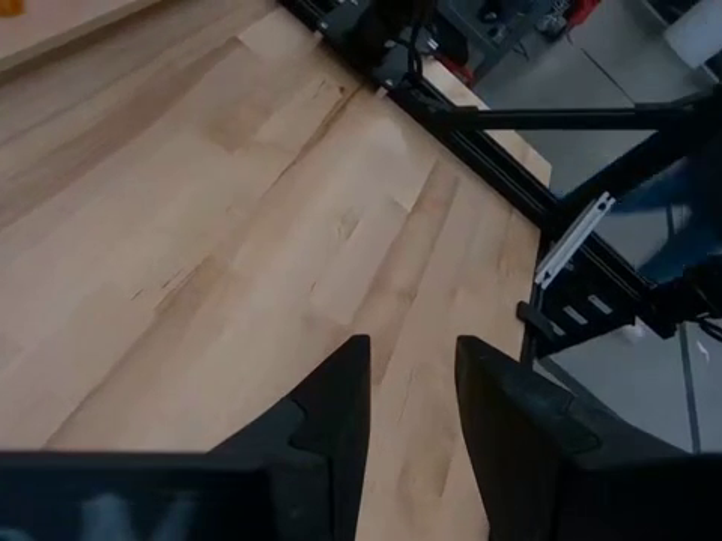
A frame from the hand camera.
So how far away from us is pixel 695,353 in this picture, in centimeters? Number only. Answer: 266.8
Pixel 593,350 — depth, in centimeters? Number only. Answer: 215.6
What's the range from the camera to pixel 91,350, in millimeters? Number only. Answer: 325
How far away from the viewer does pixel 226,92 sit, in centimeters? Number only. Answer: 50.4
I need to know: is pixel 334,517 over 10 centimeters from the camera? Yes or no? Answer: no
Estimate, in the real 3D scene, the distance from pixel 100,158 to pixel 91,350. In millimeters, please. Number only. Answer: 161
